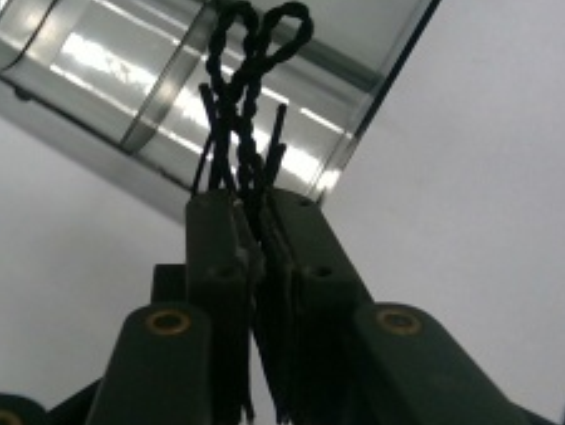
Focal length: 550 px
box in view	yes
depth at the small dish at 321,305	not in this picture
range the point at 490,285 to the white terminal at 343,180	not visible
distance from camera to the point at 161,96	184 millimeters
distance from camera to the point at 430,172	199 millimeters
